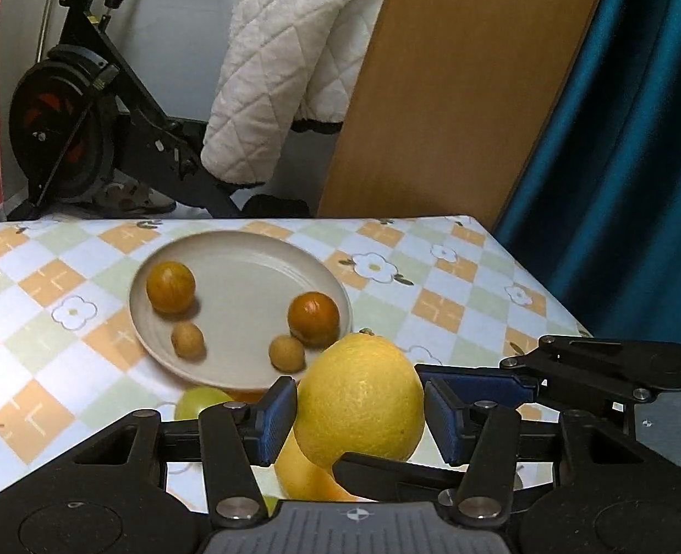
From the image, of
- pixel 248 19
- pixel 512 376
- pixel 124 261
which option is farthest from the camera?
pixel 248 19

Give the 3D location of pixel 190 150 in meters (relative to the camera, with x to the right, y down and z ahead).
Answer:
(-0.375, -0.315, 0.946)

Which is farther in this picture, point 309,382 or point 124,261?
point 124,261

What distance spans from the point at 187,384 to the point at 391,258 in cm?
29.9

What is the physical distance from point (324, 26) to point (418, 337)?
1.922ft

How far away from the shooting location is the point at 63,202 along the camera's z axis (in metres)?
1.12

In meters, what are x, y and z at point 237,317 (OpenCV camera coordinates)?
(-0.091, 0.035, 0.355)

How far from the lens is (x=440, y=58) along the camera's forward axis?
0.55 meters

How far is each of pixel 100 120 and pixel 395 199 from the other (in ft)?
2.79

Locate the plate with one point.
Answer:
(253, 374)

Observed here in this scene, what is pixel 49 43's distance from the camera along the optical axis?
3.250 feet

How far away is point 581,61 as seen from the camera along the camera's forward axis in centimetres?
51.0

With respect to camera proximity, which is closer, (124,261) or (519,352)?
(124,261)

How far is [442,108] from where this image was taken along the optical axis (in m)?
0.60

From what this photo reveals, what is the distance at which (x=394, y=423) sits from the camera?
142 mm

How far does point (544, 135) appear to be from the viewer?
0.59 meters

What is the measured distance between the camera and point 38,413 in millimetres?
227

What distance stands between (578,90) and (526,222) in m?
0.25
